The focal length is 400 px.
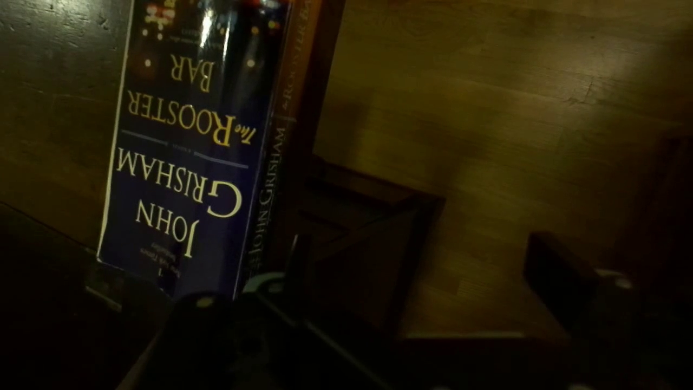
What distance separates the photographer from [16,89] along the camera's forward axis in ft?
1.098

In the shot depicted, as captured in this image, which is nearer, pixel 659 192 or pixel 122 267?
pixel 122 267

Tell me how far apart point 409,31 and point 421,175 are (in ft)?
1.218

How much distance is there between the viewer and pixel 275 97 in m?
0.215

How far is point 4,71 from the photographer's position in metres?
0.339

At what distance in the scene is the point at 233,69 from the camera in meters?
0.210

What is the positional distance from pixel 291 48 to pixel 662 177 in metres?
0.936

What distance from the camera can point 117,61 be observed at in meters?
0.287

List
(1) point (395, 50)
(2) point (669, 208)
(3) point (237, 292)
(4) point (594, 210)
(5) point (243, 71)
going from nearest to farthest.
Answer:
(5) point (243, 71) → (3) point (237, 292) → (2) point (669, 208) → (4) point (594, 210) → (1) point (395, 50)

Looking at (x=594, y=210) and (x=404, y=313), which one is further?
(x=404, y=313)

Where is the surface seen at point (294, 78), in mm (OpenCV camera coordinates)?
(-31, -67, 225)

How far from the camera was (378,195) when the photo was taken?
74.5cm

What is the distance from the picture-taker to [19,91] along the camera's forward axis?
0.333 m

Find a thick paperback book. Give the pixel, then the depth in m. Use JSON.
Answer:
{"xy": [187, 151], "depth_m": 0.227}

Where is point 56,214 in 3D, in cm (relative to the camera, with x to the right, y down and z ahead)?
(-24.2, 1.4, 32.9)

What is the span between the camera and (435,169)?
40.29 inches

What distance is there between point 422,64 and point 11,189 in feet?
2.905

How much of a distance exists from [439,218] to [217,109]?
0.871 metres
